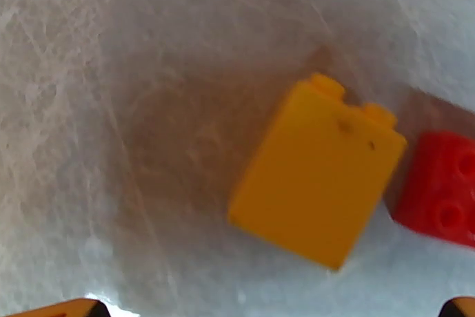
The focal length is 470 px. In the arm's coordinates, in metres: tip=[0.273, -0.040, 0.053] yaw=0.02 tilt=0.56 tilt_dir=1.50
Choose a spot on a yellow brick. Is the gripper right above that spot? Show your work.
Yellow brick: at (316, 170)
Going straight down, the gripper lands at: (230, 249)
Error right in the image ~ 0.020 m
Error up in the image ~ 0.028 m
Image right, in the arm's axes = (cos(yaw), sin(yaw)) = (cos(0.02), sin(0.02)) = (1.000, 0.020)
Image up, in the arm's axes = (-sin(yaw), cos(yaw)) = (-0.020, 1.000)
Move = error right * image right + error up * image up = 0.020 * (1.000, 0.020) + 0.028 * (-0.020, 1.000) = (0.019, 0.028) m
Goal = tip + move = (0.273, -0.040) + (0.019, 0.028) = (0.292, -0.012) m
Length of the move = sqrt(0.019**2 + 0.028**2) = 0.034 m
Lined up (within 0.02 m)? 0.034 >= 0.02, so no
